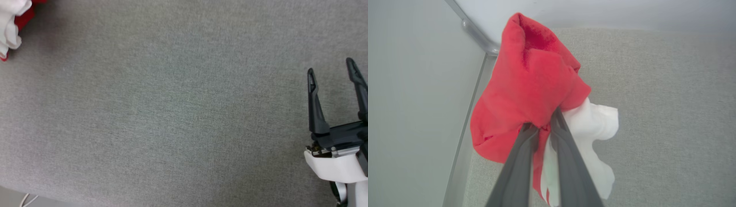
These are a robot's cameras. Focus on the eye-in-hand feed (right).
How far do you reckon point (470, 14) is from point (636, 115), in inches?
About 25.2 inches
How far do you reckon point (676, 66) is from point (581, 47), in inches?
About 7.1 inches
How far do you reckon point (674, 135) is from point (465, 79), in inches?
About 25.4 inches
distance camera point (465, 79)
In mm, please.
About 549 millimeters
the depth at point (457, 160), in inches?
About 20.2 inches
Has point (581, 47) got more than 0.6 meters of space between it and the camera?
No
